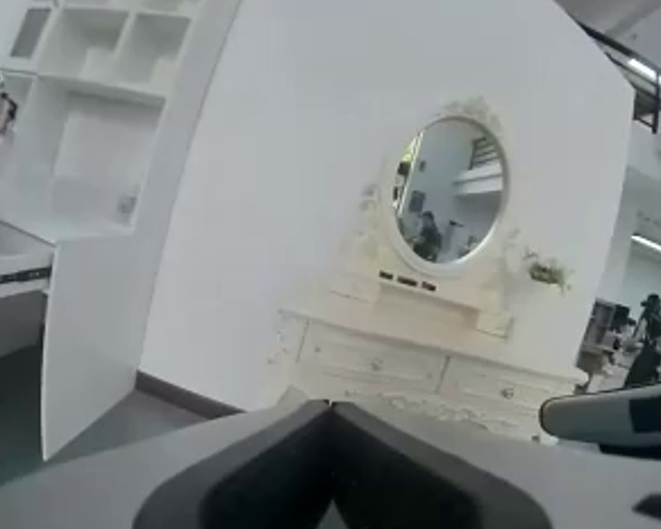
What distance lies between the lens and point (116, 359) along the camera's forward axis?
120.9cm

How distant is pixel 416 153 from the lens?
1.24 metres

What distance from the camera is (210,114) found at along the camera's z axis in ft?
4.21

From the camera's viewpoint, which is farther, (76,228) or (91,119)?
(91,119)

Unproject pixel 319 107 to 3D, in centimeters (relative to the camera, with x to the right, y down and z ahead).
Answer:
(-4.5, -61.4, 125.9)

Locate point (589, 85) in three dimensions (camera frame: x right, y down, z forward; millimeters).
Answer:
(1176, -790, 1208)

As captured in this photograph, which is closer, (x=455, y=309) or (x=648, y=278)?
(x=455, y=309)

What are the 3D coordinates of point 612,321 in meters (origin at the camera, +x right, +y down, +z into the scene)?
(3.927, 0.862, 4.018)

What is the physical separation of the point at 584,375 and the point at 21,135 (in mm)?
2286

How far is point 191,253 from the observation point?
1.35 meters

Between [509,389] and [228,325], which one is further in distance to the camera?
[228,325]

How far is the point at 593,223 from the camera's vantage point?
1.28 metres

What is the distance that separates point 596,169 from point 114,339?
2.10 metres

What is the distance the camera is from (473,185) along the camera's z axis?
4.094ft

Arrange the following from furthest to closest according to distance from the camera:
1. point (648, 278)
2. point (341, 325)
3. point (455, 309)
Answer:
point (648, 278), point (455, 309), point (341, 325)

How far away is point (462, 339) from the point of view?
42.66 inches

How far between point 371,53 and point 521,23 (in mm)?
705

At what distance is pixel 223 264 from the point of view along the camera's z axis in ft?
4.43

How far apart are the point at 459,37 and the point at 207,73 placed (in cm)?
105.3

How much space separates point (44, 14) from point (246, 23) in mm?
944

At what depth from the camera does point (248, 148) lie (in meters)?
1.29

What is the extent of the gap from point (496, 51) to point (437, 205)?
28.64 inches

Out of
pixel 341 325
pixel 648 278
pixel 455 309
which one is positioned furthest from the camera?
pixel 648 278
